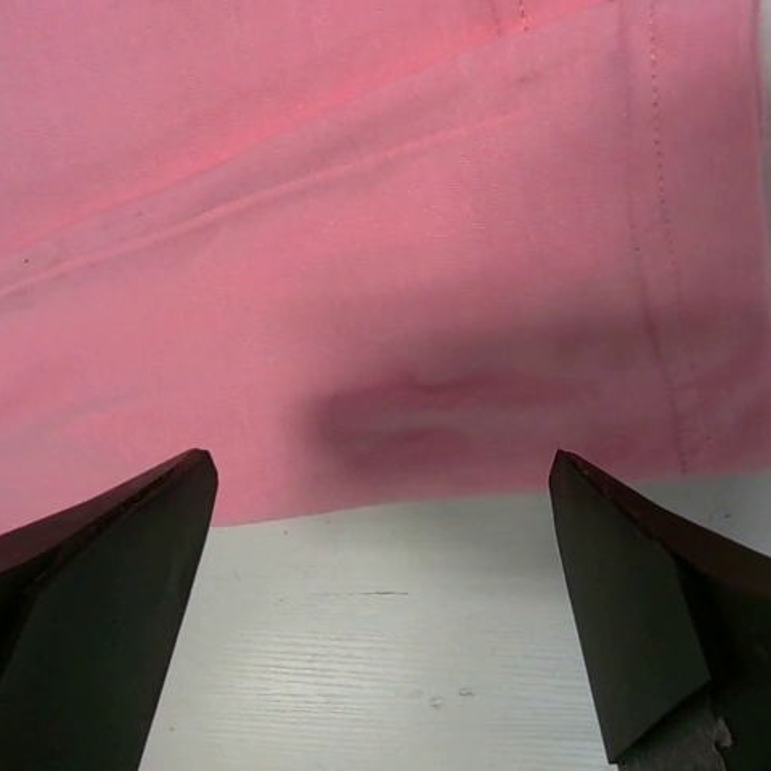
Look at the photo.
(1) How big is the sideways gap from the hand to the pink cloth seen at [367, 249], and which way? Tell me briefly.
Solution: Approximately 0.2 in left.
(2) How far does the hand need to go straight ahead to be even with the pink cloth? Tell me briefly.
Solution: Still 2.1 in.
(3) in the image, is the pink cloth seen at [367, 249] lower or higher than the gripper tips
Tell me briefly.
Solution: In the image, the pink cloth seen at [367, 249] appears higher than the gripper tips.
